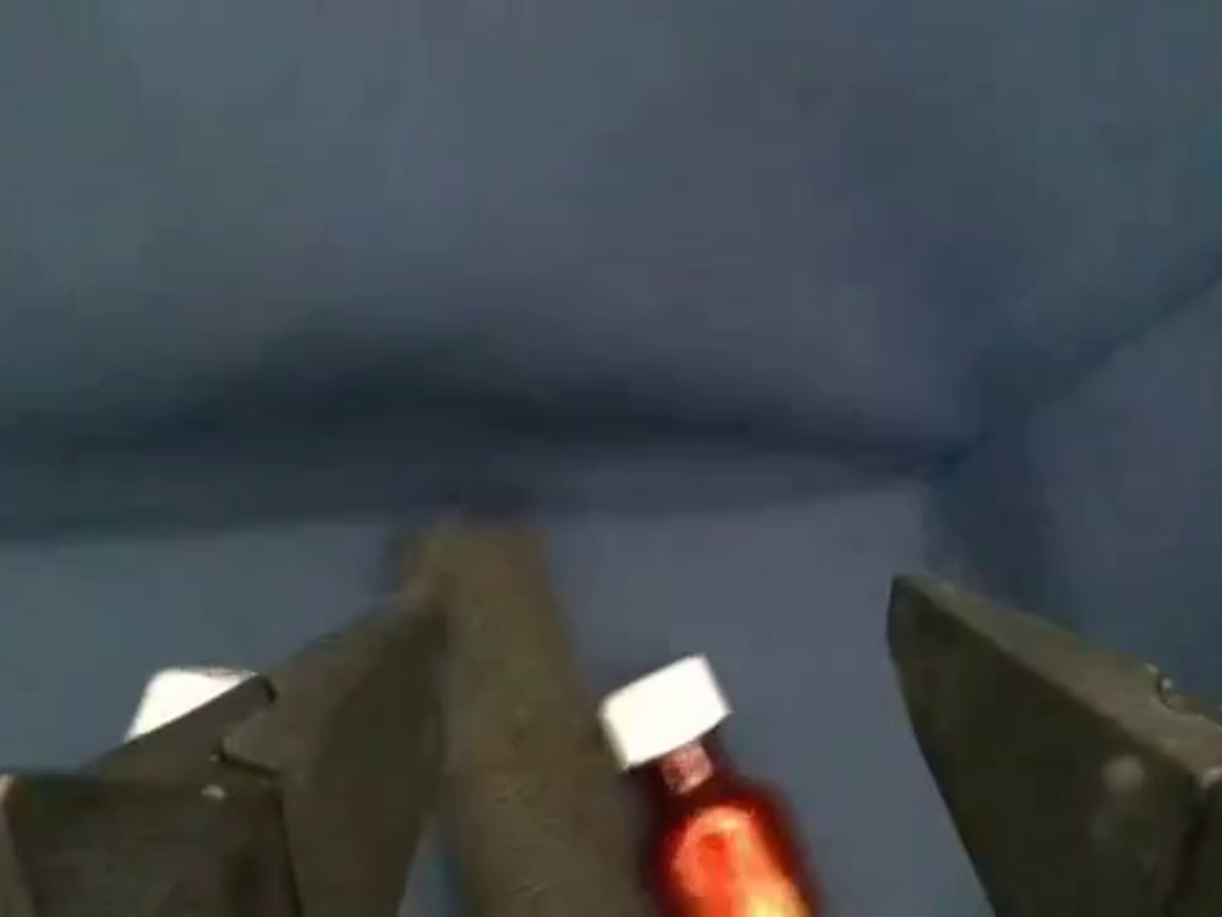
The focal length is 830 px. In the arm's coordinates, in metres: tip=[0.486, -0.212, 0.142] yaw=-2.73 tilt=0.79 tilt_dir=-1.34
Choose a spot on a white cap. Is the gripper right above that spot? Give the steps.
White cap: pixel (665, 711)
Spot straight below the gripper: (545, 714)
Gap right in the image ≈ 0.034 m
Gap up in the image ≈ 0.001 m
Image right, in the arm's axes = (cos(yaw), sin(yaw)) = (cos(-2.73), sin(-2.73)) = (-0.916, -0.400)
Image up, in the arm's axes = (-sin(yaw), cos(yaw)) = (0.400, -0.916)
Move = gap right × image right + gap up × image up = 0.034 × (-0.916, -0.400) + 0.001 × (0.400, -0.916) = (-0.031, -0.015) m
New position = tip + move = (0.486, -0.212) + (-0.031, -0.015) = (0.455, -0.227) m
Length of the move = √((-0.031)² + (-0.015)²) = 0.034 m
Lined up (within 0.02 m)? 0.034 ≥ 0.02, so no
